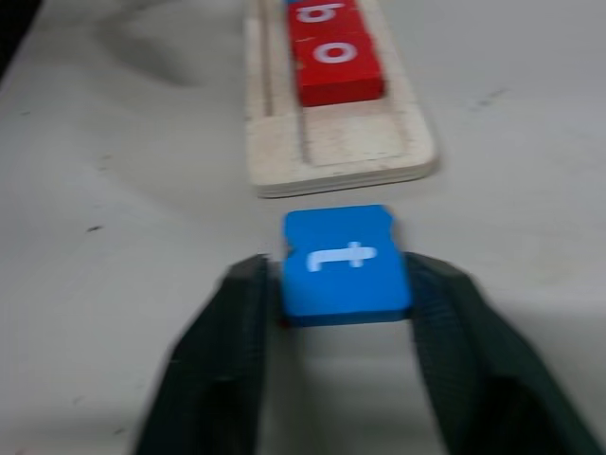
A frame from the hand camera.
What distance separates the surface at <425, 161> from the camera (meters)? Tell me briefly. Roughly 0.114 meters from the viewpoint.
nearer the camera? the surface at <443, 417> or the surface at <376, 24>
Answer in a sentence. Pretty sure it's the surface at <443, 417>.
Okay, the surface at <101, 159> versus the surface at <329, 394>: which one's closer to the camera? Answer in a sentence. It looks like the surface at <329, 394> is nearer.
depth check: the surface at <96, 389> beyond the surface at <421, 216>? No
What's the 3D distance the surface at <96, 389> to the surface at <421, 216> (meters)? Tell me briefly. Somewhere around 0.094 meters.
